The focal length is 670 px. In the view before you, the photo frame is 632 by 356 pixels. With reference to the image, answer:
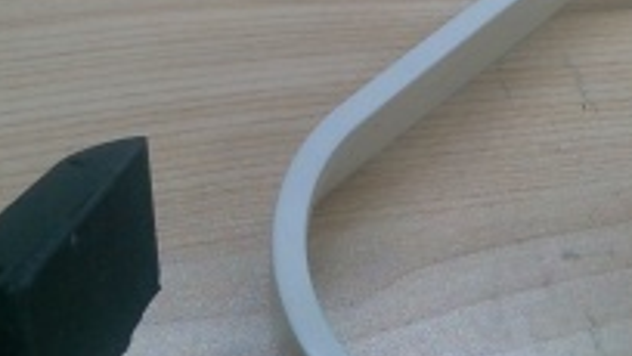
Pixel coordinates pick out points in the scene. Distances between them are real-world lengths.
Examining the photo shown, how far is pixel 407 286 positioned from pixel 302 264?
40 millimetres

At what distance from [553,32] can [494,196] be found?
0.059 metres

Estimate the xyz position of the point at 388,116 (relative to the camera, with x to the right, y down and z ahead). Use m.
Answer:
(0.017, -0.014, 0.153)

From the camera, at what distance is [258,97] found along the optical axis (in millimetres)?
176

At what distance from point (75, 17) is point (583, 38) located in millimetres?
144

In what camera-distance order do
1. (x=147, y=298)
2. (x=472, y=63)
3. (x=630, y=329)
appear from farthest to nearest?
(x=472, y=63), (x=630, y=329), (x=147, y=298)

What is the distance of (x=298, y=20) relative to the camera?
19.0 centimetres

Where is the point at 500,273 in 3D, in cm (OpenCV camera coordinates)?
(4.2, 2.2, 15.2)

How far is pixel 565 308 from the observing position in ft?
0.487

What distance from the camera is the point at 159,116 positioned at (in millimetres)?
173

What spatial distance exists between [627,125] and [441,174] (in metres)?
0.053

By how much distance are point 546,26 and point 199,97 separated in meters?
0.101

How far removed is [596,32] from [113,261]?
0.516 feet

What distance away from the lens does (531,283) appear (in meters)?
0.151

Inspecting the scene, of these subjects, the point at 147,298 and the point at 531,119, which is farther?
the point at 531,119

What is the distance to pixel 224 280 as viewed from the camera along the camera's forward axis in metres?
0.151

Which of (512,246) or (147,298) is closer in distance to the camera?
(147,298)

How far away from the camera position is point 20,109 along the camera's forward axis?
0.173m

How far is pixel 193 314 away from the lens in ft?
0.483

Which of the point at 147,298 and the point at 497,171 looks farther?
the point at 497,171

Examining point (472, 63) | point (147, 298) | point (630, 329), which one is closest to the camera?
point (147, 298)

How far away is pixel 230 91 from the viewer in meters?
0.177

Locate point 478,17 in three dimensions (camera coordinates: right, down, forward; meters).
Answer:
(0.036, -0.036, 0.147)
